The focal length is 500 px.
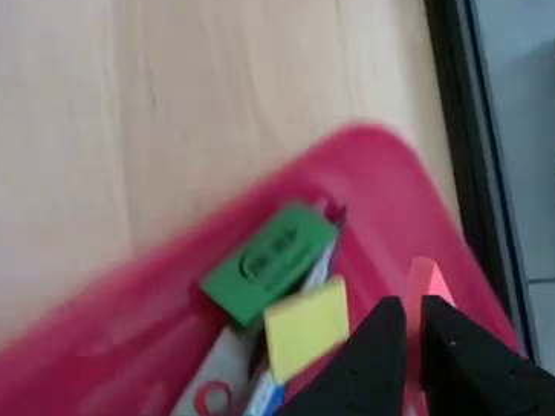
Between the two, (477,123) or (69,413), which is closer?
(69,413)

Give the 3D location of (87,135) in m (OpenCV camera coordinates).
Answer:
(-0.054, -0.021, 0.155)

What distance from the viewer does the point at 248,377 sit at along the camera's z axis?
151 mm

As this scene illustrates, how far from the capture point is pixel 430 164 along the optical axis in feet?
0.774

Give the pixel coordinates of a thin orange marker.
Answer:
(422,277)

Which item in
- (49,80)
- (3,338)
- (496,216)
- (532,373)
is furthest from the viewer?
(496,216)

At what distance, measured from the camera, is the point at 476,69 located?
24.5 cm

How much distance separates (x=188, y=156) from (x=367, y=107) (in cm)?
9.0

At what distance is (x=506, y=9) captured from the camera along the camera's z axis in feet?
6.407

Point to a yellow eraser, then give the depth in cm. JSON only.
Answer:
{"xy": [308, 328], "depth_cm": 15.2}

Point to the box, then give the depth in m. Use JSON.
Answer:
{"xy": [100, 352], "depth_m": 0.141}

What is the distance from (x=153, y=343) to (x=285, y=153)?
0.271 ft

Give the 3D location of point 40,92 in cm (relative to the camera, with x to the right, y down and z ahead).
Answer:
(-6.5, -3.2, 15.1)

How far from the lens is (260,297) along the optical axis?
15.2 cm

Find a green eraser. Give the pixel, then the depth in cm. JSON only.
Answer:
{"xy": [269, 263], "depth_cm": 15.7}

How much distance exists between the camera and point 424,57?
0.823ft

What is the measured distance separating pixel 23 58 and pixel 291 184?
0.087m

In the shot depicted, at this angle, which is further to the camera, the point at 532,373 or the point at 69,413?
the point at 69,413

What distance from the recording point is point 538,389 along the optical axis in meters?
0.059

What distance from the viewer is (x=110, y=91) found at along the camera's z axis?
162 mm
